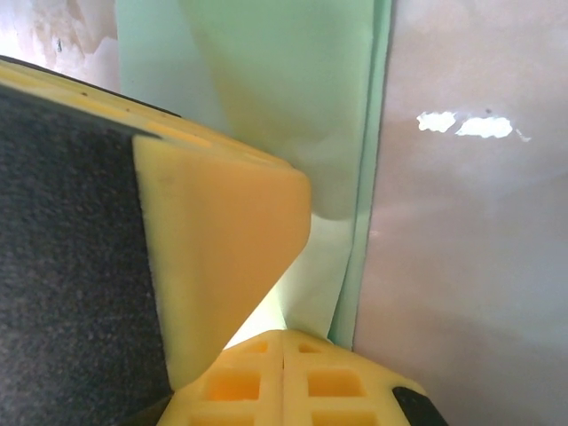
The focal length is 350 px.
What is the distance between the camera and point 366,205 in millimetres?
71

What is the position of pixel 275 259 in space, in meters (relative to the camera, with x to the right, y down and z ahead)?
(-0.002, 0.008, 0.067)

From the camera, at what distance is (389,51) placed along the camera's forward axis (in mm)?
62

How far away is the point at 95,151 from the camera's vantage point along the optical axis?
40 mm

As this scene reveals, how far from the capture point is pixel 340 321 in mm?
82

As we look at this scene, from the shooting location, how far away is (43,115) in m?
0.04

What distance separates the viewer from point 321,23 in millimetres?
69

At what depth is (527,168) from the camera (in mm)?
53

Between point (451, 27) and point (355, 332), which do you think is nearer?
point (451, 27)

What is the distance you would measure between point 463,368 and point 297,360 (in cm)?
3.2

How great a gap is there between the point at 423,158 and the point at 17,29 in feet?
0.66

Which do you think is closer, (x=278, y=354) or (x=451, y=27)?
(x=451, y=27)

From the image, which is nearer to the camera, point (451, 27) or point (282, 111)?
point (451, 27)

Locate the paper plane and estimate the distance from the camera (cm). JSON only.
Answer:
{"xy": [293, 98], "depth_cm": 7.7}

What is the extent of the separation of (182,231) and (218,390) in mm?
39

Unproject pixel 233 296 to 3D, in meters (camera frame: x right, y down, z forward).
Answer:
(-0.008, 0.013, 0.058)

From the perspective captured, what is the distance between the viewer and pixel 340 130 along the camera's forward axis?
0.234ft
